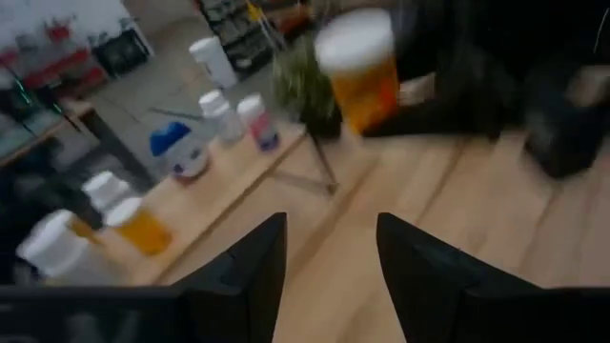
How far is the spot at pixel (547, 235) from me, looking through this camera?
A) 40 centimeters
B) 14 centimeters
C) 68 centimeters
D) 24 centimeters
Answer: A) 40 centimeters
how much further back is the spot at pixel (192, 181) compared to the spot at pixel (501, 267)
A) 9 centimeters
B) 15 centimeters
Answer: A) 9 centimeters
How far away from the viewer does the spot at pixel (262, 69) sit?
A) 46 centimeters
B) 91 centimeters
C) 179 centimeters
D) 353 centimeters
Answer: D) 353 centimeters
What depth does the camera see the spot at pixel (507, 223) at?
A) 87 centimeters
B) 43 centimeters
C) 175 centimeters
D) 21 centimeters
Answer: B) 43 centimeters
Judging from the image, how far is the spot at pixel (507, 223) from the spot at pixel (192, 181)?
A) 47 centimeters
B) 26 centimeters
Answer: A) 47 centimeters
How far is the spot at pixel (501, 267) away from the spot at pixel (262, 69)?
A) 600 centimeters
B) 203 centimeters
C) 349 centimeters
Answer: C) 349 centimeters
